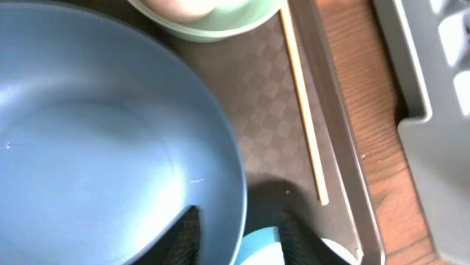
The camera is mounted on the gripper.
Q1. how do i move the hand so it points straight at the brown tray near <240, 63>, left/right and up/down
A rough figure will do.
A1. Right by 4 millimetres / up by 38 millimetres.

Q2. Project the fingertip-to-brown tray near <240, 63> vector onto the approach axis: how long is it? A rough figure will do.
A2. ~124 millimetres.

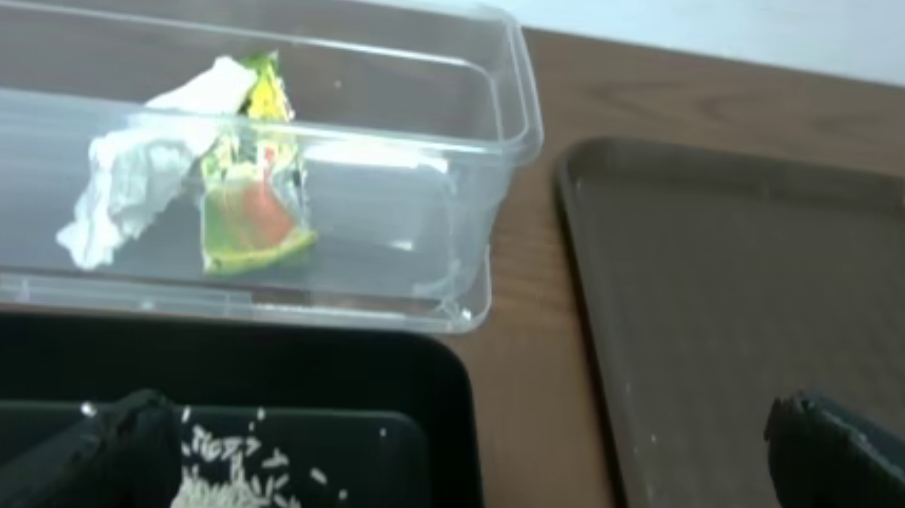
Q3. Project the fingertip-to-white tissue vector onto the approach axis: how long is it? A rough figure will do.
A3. ~163 millimetres.

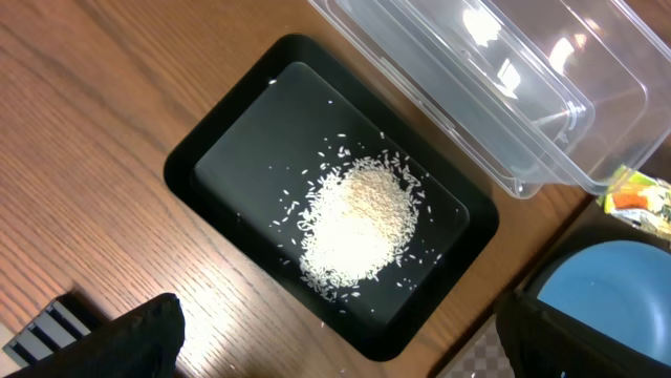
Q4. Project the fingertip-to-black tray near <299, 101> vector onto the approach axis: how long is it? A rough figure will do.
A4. ~282 millimetres.

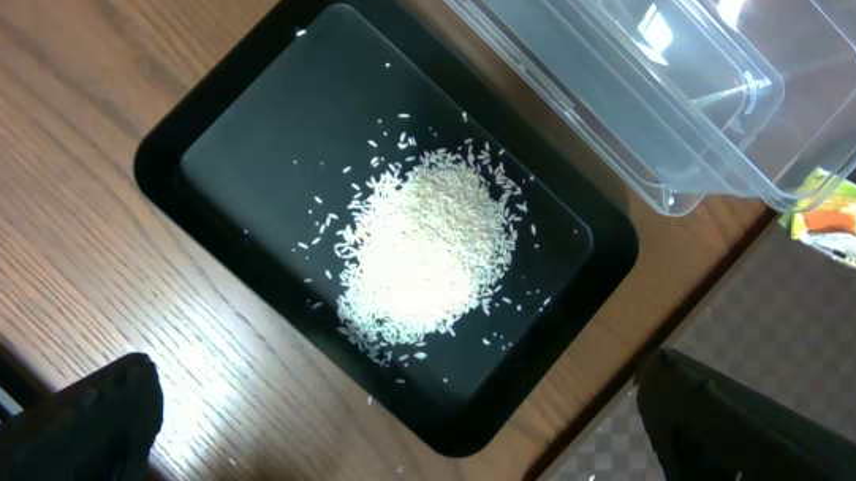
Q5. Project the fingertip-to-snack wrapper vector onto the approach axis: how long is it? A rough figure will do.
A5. ~243 millimetres.

